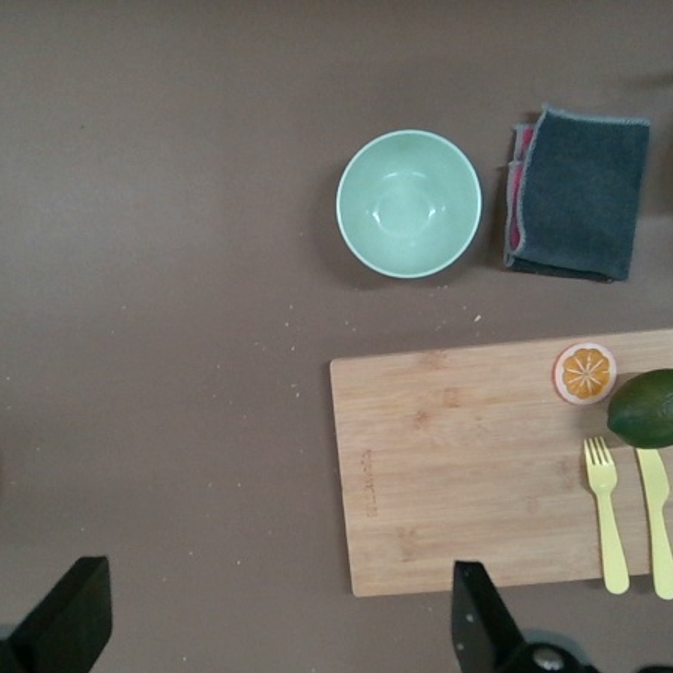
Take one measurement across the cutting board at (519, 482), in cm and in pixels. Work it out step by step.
True size ~ 23.9 cm
Opposite edges: (508, 343), (528, 583)
Apparent size = sqrt((528 - 508)**2 + (583 - 343)**2) = 241 px
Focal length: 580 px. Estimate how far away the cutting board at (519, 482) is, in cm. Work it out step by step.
Distance from the camera = focal length * true size / apparent size = 580 * 23.9 / 241 = 57.5 cm
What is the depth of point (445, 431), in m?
0.55
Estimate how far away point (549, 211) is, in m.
0.51
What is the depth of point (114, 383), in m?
0.57
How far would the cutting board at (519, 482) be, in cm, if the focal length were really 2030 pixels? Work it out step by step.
Distance from the camera = focal length * true size / apparent size = 2030 * 23.9 / 241 = 201.3 cm
